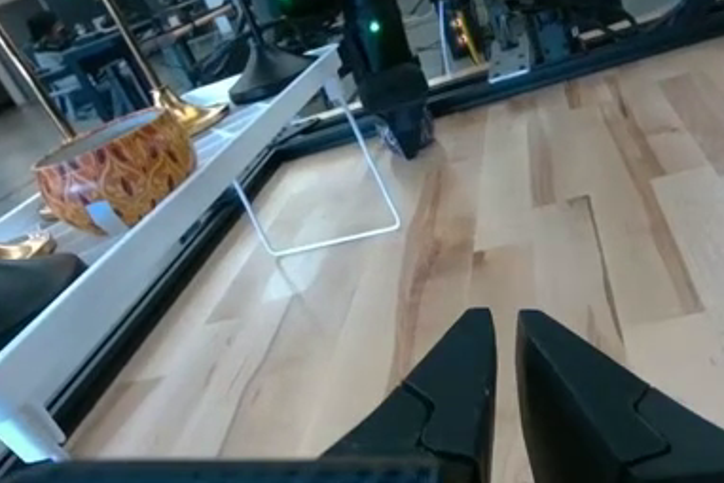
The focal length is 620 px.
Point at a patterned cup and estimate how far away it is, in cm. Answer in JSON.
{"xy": [112, 173], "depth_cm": 24.1}
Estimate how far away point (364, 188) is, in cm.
64.0
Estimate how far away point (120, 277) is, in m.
0.218
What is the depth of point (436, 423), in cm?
6.5
